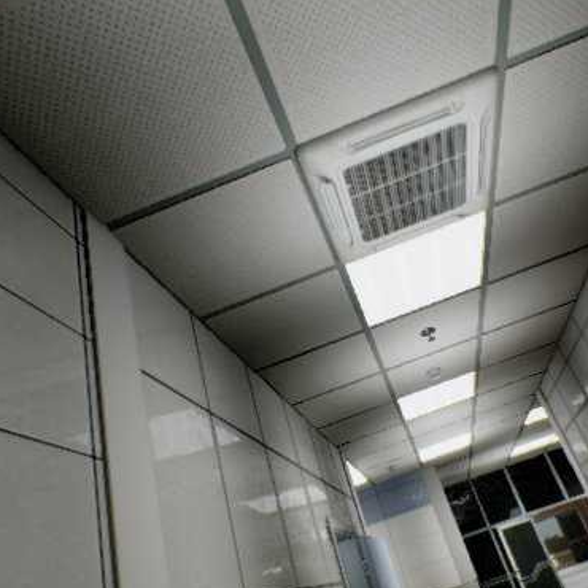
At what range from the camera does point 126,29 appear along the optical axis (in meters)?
1.87

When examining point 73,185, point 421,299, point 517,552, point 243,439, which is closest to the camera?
point 73,185

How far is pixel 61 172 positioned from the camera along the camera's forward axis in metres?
2.26

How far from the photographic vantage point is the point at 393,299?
3.81m

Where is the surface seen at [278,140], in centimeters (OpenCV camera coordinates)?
(-5, -68, 238)

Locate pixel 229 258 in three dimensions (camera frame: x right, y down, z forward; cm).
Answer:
(-35, -19, 296)

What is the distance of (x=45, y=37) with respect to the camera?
6.02 ft

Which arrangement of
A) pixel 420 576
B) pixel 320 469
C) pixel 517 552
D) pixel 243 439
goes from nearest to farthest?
1. pixel 243 439
2. pixel 320 469
3. pixel 420 576
4. pixel 517 552

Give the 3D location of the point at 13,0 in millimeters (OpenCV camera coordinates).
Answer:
(-843, -881, 1732)

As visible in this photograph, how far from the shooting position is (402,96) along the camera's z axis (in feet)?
7.66

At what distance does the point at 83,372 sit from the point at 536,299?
12.9ft

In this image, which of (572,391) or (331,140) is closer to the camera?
(331,140)

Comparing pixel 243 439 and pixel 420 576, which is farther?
pixel 420 576

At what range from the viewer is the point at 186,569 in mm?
2014

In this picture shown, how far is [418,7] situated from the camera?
79.6 inches

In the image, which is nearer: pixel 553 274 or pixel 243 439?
pixel 243 439

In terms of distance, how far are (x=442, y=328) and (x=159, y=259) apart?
2.66 meters

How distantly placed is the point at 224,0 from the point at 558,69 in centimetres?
158

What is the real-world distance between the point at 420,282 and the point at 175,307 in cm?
174

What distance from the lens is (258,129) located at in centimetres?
231

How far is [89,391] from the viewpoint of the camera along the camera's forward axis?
1.90 meters

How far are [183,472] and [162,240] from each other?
3.84ft

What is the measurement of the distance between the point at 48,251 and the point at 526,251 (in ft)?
10.4
